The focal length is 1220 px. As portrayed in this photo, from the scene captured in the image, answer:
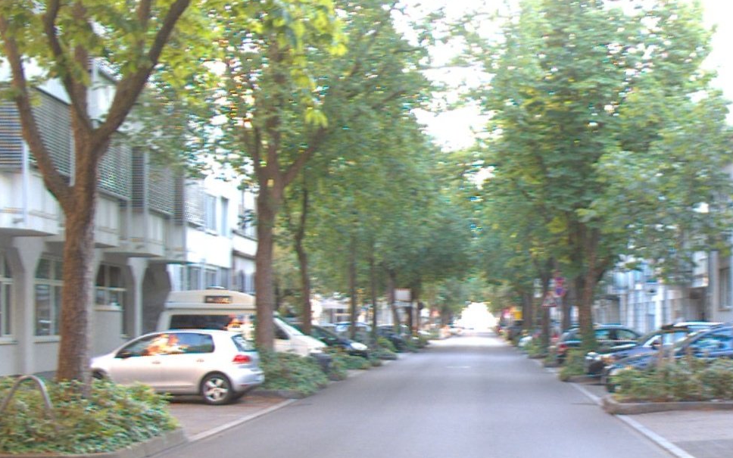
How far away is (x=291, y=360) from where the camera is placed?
3096 centimetres

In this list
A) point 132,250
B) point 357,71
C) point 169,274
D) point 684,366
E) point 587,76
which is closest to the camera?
point 684,366

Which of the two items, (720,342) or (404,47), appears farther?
(404,47)

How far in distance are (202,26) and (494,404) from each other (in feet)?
30.6

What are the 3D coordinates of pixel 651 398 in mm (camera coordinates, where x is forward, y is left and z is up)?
(21616, -5140, -2907)

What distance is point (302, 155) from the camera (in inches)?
1238

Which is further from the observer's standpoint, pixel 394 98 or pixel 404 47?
pixel 394 98

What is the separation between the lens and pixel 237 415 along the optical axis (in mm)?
22609

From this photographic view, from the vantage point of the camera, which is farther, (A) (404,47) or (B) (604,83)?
(B) (604,83)

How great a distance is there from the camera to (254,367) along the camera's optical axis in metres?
25.9

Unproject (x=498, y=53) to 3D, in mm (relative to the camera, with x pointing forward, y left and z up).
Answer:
(28687, -3086, 3908)

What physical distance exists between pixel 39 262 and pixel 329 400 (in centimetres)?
844

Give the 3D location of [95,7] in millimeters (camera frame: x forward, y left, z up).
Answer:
(14082, 2970, 2324)

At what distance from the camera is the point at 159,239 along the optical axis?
37.6 m

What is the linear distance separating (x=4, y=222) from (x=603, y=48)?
15445mm

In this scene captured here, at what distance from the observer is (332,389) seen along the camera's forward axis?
31362 millimetres

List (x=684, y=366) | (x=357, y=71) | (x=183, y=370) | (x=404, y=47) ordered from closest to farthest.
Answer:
(x=684, y=366) → (x=183, y=370) → (x=404, y=47) → (x=357, y=71)

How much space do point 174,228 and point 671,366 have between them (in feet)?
68.0

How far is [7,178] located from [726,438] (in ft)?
55.5

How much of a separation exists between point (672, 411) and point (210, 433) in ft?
26.2

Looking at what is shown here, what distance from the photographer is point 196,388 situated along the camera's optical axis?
25.6m

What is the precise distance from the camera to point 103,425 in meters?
14.6

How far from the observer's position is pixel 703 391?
21.4 meters
